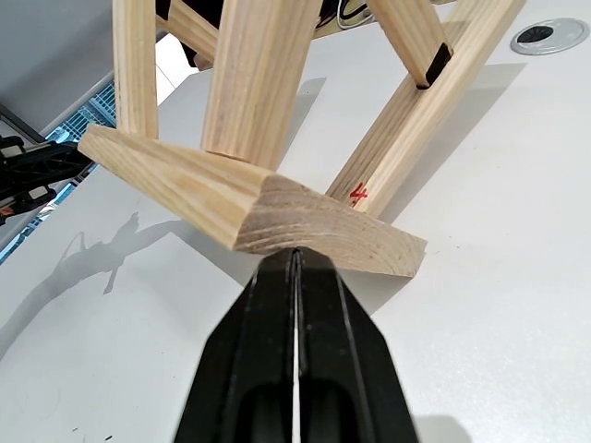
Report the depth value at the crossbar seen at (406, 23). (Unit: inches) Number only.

5.7

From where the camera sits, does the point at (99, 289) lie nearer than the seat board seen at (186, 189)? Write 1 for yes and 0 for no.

0

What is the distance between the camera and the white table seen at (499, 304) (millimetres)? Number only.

150

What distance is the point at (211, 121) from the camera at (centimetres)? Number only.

11.1

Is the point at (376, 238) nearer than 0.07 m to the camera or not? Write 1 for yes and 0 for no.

0

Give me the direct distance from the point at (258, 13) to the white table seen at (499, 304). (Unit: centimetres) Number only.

17.4

